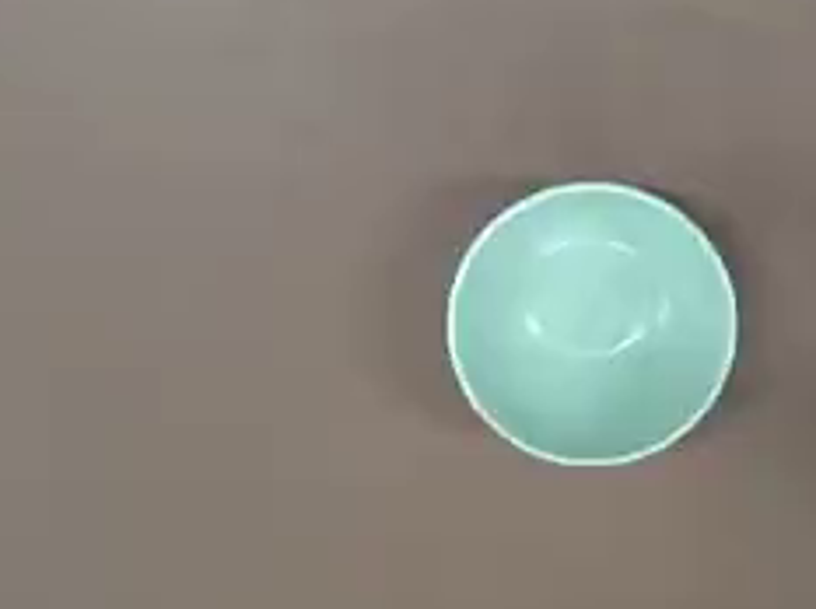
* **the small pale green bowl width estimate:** 0.122 m
